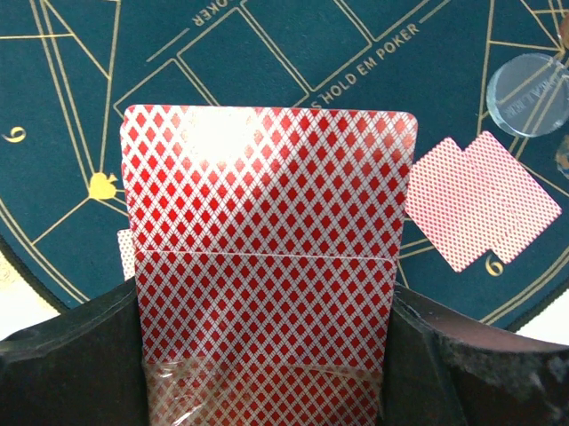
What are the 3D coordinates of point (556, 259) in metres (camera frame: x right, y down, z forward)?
(0.215, 0.037, 0.314)

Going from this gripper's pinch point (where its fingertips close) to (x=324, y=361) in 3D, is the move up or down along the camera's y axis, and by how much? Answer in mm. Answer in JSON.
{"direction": "down", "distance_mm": 18}

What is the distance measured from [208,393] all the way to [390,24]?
0.301 meters

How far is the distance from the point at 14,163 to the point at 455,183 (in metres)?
0.343

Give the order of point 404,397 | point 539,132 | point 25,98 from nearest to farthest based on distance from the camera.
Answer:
point 404,397 < point 25,98 < point 539,132

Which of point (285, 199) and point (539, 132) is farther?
point (539, 132)

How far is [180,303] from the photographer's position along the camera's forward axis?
0.094m

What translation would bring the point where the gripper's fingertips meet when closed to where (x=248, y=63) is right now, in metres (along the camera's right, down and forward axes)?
(-0.019, -0.136, 0.148)

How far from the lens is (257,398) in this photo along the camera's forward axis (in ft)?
0.327

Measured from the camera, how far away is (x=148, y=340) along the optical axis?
0.327 feet

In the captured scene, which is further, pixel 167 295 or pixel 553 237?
pixel 553 237

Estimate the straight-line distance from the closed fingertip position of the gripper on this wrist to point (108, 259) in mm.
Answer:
191

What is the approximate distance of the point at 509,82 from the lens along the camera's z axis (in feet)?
0.998

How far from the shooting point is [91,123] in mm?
289

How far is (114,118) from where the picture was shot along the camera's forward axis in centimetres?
29.0

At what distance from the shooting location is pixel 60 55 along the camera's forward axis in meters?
0.287

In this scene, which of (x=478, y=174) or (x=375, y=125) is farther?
(x=478, y=174)

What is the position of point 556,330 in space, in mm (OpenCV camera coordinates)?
(217, 94, 315)

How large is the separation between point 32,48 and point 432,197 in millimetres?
331

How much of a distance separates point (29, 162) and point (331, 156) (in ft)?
0.943

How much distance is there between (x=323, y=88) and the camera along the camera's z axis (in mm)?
301

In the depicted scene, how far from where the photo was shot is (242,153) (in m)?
0.087

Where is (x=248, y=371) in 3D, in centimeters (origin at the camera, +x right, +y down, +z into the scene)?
(-0.9, 4.1, 9.8)

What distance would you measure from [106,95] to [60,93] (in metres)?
0.035

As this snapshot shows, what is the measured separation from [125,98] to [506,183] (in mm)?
304

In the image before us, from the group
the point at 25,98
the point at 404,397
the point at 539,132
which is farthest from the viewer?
the point at 539,132

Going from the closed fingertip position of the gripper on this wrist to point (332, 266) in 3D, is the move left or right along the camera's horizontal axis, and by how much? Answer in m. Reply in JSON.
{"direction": "right", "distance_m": 0.021}
